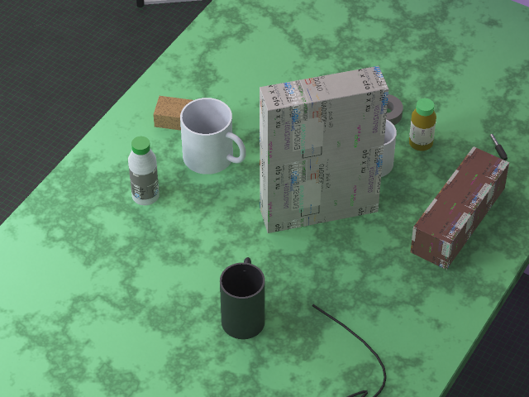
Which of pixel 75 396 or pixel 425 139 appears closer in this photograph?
pixel 75 396

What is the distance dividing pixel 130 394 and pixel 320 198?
0.454 m

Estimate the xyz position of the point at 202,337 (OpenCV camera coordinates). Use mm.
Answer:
(-97, 219, 2337)

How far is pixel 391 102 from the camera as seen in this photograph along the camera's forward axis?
2645 millimetres

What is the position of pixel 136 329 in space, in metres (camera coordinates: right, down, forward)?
(-0.201, 0.207, 2.348)

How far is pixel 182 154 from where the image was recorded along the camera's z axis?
2.590 meters

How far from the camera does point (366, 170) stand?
2415mm

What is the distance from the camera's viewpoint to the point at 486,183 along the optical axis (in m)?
2.456

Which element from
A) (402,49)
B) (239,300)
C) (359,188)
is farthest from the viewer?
(402,49)

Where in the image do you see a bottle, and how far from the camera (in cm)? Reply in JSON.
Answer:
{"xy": [143, 172], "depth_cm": 245.1}

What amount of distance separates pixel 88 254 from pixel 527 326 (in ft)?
4.006

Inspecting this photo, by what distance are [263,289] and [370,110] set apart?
0.324 meters

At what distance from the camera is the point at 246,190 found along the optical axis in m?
2.536

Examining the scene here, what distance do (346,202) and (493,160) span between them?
0.259m

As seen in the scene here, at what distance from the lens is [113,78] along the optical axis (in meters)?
3.788

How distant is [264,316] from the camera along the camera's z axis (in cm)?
234.0

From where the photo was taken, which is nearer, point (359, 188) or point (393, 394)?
point (393, 394)

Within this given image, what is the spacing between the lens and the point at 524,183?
254.6 cm
